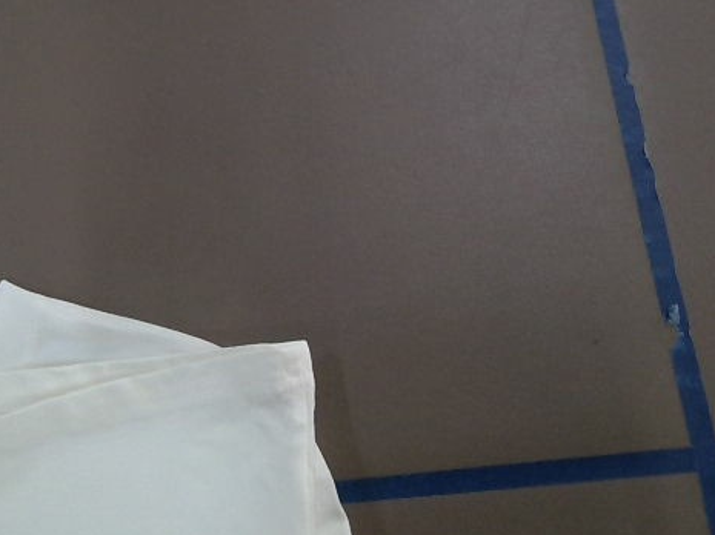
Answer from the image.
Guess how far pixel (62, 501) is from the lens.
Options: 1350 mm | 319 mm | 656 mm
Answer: 319 mm
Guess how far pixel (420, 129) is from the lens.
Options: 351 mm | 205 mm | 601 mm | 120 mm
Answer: 351 mm
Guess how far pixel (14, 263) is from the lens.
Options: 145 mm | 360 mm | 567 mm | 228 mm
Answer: 360 mm
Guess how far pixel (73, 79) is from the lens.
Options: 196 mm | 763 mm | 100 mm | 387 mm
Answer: 387 mm
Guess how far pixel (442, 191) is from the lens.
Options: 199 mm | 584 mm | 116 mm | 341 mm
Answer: 341 mm
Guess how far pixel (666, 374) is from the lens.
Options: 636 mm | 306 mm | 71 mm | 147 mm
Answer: 306 mm
